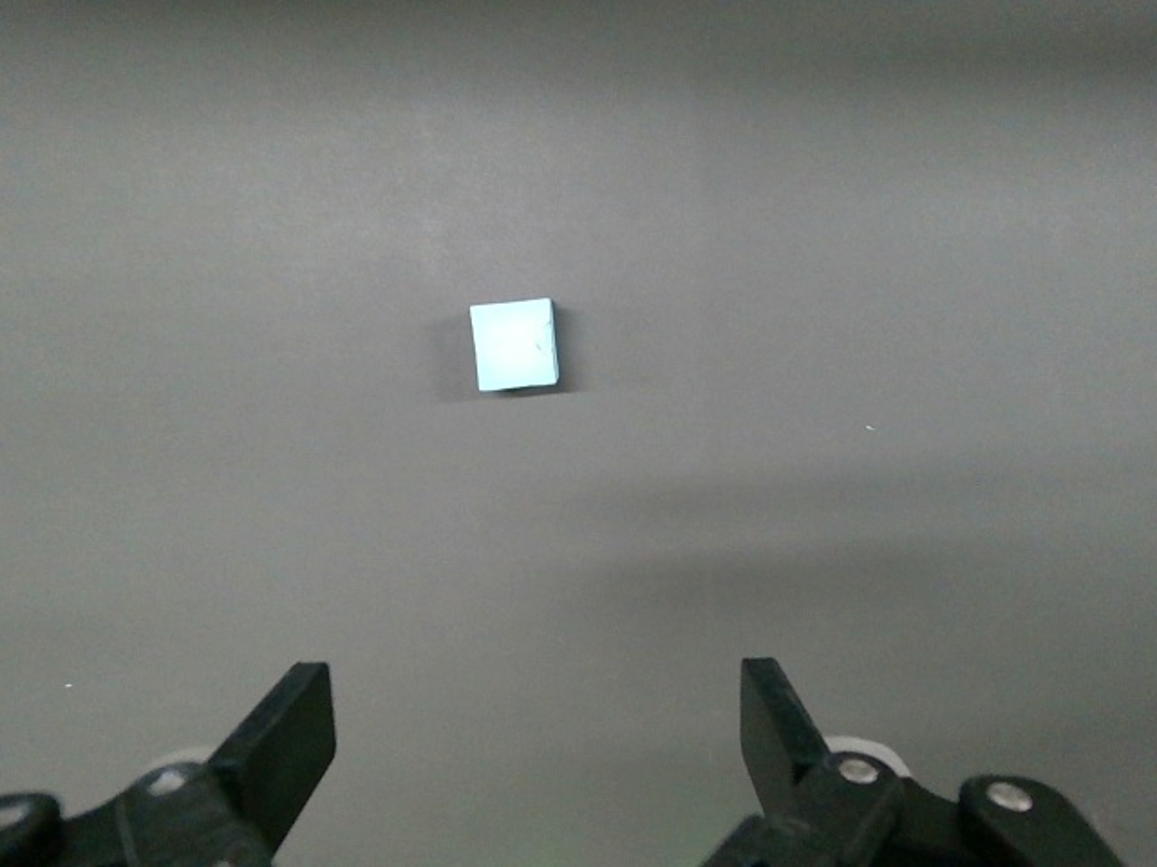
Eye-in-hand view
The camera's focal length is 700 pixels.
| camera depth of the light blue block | 0.511m. |
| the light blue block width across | 0.058m. |
